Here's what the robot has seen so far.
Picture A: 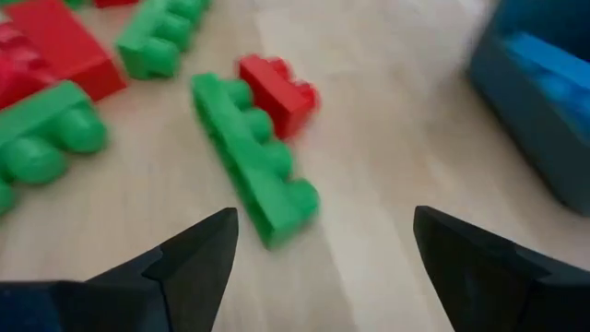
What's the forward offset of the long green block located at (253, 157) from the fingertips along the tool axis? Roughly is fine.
approx. 0.08 metres
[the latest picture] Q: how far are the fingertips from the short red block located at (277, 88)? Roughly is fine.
approx. 0.13 metres
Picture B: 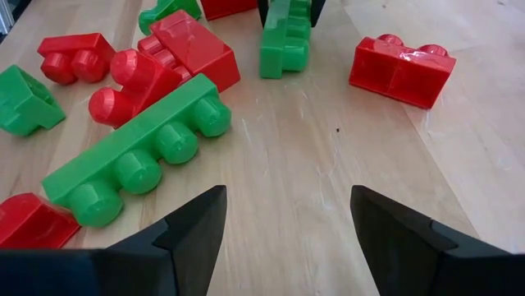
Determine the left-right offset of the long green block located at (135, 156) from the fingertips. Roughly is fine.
left by 0.10 metres
